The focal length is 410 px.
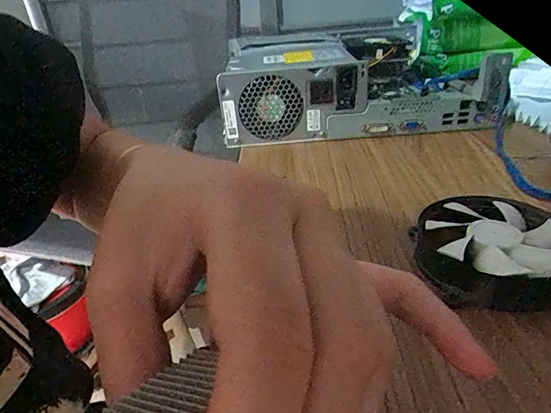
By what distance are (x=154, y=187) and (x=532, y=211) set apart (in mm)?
278

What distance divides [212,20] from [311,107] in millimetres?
680

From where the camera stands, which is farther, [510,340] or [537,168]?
[537,168]

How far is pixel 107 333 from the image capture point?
106mm

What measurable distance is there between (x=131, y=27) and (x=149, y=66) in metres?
0.113

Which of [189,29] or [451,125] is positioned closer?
[451,125]

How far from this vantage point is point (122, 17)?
108.6 centimetres

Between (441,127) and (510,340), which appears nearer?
(510,340)

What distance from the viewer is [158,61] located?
3.776ft

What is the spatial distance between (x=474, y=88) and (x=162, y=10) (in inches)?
34.82

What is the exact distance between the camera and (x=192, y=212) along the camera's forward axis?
0.103 metres

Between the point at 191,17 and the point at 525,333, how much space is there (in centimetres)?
105.4

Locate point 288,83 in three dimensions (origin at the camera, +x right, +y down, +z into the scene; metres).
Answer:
(0.014, -0.136, 0.451)

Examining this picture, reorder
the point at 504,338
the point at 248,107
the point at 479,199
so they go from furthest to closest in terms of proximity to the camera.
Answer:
the point at 248,107, the point at 479,199, the point at 504,338

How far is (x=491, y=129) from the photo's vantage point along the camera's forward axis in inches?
18.90

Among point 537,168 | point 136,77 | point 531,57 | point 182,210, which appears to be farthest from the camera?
point 136,77

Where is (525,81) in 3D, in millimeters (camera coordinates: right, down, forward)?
(335, -168, 545)

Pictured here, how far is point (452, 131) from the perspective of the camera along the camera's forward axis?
18.81 inches

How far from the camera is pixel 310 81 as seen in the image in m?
0.457

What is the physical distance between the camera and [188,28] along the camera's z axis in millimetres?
1057

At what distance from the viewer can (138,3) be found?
106.8cm

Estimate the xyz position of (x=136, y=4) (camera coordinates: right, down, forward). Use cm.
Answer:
(-36.6, -53.3, 106.9)

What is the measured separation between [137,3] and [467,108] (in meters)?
0.933
